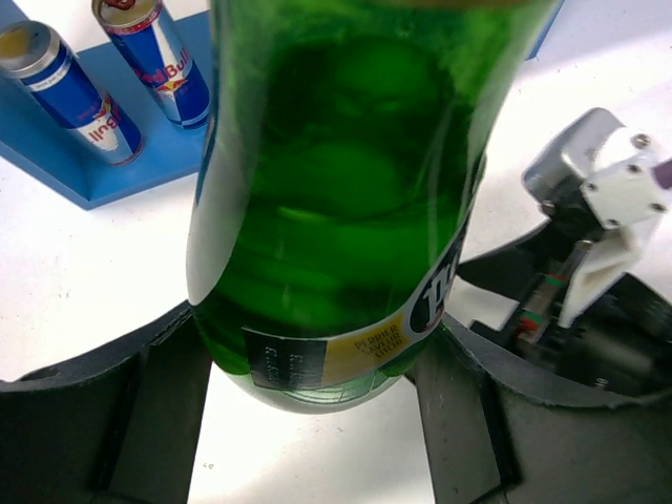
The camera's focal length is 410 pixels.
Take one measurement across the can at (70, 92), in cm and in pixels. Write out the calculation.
Real size ≈ 4.4 cm
Endpoints: (49, 114), (87, 76)
Size in the image = √((87 − 49)² + (114 − 76)²) = 54 px
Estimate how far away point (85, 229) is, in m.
0.410
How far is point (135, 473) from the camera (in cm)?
8.6
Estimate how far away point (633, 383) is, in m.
0.179
